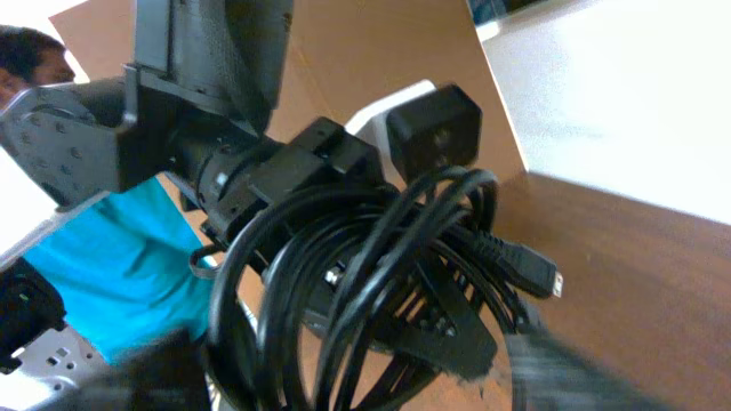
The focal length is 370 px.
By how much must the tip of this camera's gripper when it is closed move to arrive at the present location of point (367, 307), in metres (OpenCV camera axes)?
(0.002, 0.000, 0.029)

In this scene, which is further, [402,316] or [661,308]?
[661,308]

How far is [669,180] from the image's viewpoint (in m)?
0.615

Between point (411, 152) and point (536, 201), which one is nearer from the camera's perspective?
point (411, 152)

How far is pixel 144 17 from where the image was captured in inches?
6.81

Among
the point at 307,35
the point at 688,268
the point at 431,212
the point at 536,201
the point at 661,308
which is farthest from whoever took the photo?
the point at 536,201

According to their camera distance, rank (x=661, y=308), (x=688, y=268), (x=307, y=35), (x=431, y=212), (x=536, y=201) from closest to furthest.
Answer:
(x=431, y=212), (x=661, y=308), (x=688, y=268), (x=307, y=35), (x=536, y=201)

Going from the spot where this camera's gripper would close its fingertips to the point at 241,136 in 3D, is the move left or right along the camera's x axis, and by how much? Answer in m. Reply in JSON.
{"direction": "left", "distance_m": 0.063}

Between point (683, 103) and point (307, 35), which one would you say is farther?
point (307, 35)

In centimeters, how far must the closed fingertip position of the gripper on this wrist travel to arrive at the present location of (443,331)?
5.7

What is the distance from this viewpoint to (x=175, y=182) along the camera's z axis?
20.6 centimetres

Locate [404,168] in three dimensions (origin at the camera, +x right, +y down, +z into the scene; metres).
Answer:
(0.022, -0.019, 0.189)

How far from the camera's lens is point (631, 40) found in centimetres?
55.8

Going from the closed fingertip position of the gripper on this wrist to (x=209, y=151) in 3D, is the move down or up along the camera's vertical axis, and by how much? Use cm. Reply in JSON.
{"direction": "up", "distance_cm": 6.2}

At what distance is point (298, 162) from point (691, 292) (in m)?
0.587

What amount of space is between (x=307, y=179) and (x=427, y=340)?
7.6 centimetres

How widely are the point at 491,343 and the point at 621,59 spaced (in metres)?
0.647

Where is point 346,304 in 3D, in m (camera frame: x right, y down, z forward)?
(-0.005, 0.033, 0.125)

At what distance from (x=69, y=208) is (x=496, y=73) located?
918 mm

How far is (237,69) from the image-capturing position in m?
0.176

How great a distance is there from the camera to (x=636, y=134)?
632mm

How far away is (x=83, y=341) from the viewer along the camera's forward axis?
365 mm

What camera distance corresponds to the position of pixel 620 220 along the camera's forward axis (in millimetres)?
666

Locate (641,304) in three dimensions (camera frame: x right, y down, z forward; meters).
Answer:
(0.383, 0.136, 0.503)

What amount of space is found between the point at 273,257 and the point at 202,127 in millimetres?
95

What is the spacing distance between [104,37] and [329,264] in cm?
83.4

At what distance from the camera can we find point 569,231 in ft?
2.323
